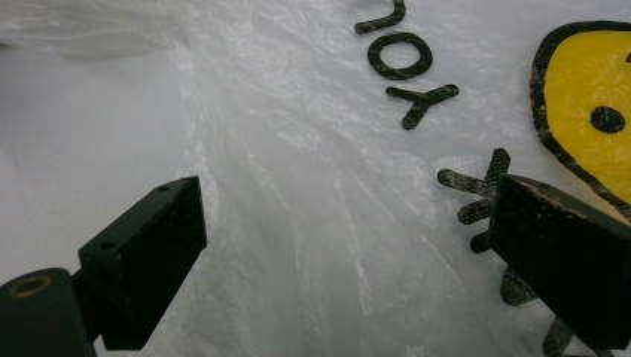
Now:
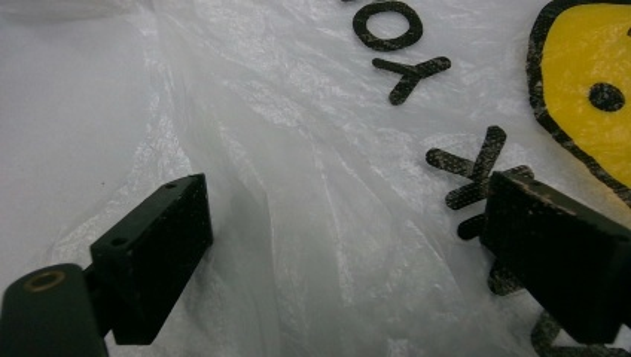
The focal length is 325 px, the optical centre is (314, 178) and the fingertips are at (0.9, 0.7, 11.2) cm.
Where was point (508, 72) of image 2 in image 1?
[512, 97]
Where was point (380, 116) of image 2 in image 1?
[393, 140]
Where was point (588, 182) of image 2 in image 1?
[591, 200]
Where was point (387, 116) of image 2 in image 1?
[400, 140]
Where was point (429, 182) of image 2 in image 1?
[441, 200]
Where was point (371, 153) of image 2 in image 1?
[386, 175]
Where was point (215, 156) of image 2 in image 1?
[242, 180]
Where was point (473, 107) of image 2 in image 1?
[481, 131]
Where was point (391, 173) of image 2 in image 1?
[405, 193]
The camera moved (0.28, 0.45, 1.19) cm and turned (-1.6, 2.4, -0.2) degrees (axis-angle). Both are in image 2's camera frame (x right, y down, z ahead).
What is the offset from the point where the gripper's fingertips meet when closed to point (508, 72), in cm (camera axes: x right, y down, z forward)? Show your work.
In image 1: (512, 97)
Lens distortion: small
Without the rotation = (512, 97) rotated by (1.6, -2.4, 0.2) degrees = (495, 90)
Disparity in y = 90 - 72 = 18 px
Pixels from centre = 90 - 178 = -88 px
Depth = (focal length × move down - pixels from centre × move ahead) / disparity = (325 × 0.45 - (-88) × 1.19) / 18 = (146.25 - (-104.72)) / 18 = 250.97 / 18 = 13.9 cm
Right of the camera = (x - centre x) × depth / focal length = (508 - 314) × 13.9 / 325 = 8.3 cm
Down from the camera = (y - centre y) × depth / focal length = (72 - 178) × 13.9 / 325 = -4.5 cm
From the fingertips = (right, down, depth) - fingertips = (8.3, -4.5, 13.9) - (0.9, 0.7, 11.2) = (7.4, -5.2, 2.7) cm
Would the fingertips close on that exact spot? no
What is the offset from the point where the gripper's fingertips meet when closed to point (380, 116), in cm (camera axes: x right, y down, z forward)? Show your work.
In image 1: (393, 140)
Lens distortion: small
Without the rotation = (393, 140) rotated by (1.6, -2.4, 0.2) degrees = (379, 131)
Disparity in y = 131 - 116 = 15 px
Pixels from centre = 131 - 178 = -47 px
Depth = (focal length × move down - pixels from centre × move ahead) / disparity = (325 × 0.45 - (-47) × 1.19) / 15 = (146.25 - (-55.93)) / 15 = 202.18 / 15 = 13.5 cm
Right of the camera = (x - centre x) × depth / focal length = (380 - 314) × 13.5 / 325 = 2.7 cm
Down from the camera = (y - centre y) × depth / focal length = (116 - 178) × 13.5 / 325 = -2.6 cm
From the fingertips = (right, down, depth) - fingertips = (2.7, -2.6, 13.5) - (0.9, 0.7, 11.2) = (1.8, -3.3, 2.3) cm
Would the fingertips close on that exact spot? no
